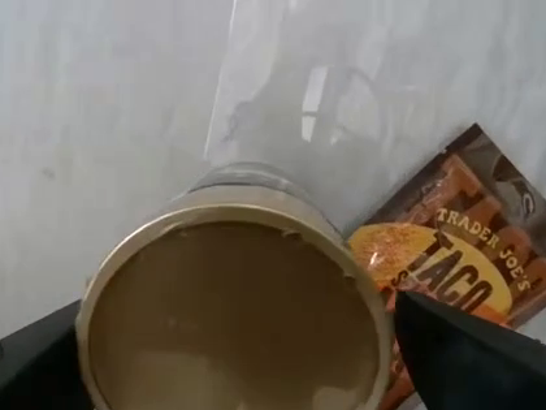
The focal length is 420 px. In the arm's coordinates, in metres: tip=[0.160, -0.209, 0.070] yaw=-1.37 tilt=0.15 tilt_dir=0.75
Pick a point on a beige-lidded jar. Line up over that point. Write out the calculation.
Beige-lidded jar: pixel (232, 326)
Where the gripper would land: (259, 311)
Gap right in the picture ≈ -0.005 m
Gap up in the picture ≈ 0.008 m (as if seen from straight overhead; perspective puts the point's pixel below the landing spot)
Picture right, in the arm's axes = (cos(yaw), sin(yaw)) = (cos(-1.37), sin(-1.37)) = (0.199, -0.980)
Picture up, in the arm's axes = (-sin(yaw), cos(yaw)) = (0.980, 0.199)
Move = gap right × picture right + gap up × picture up = -0.005 × (0.199, -0.980) + 0.008 × (0.980, 0.199) = (0.007, 0.006) m
Target = tip + move = (0.160, -0.209) + (0.007, 0.006) = (0.167, -0.203) m
Distance to move = √(0.007² + 0.006²) = 0.009 m
Already lined up (within 0.02 m)? 0.009 < 0.02, so yes
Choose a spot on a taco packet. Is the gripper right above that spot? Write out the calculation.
Taco packet: pixel (453, 279)
Where the gripper would land: (259, 311)
Gap right in the picture ≈ 0.080 m
Gap up in the picture ≈ -0.012 m (as if seen from straight overhead; perspective puts the point's pixel above the landing spot)
Picture right, in the arm's axes = (cos(yaw), sin(yaw)) = (cos(-1.37), sin(-1.37)) = (0.199, -0.980)
Picture up, in the arm's axes = (-sin(yaw), cos(yaw)) = (0.980, 0.199)
Move = gap right × picture right + gap up × picture up = 0.080 × (0.199, -0.980) + (-0.012) × (0.980, 0.199) = (0.004, -0.081) m
Target = tip + move = (0.160, -0.209) + (0.004, -0.081) = (0.164, -0.290) m
Distance to move = √(0.004² + (-0.081)²) = 0.081 m
Lined up (within 0.02 m)? 0.081 ≥ 0.02, so no
